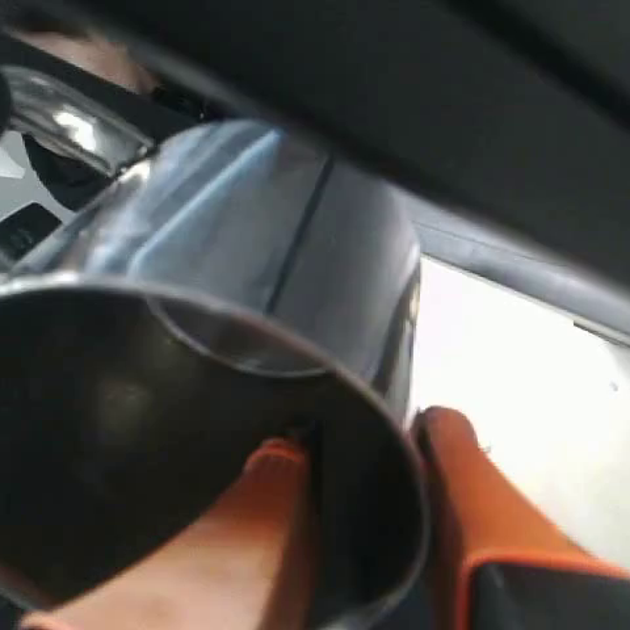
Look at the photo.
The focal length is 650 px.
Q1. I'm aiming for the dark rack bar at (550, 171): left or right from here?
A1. right

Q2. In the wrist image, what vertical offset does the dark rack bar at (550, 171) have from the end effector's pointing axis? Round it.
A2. up by 6 cm

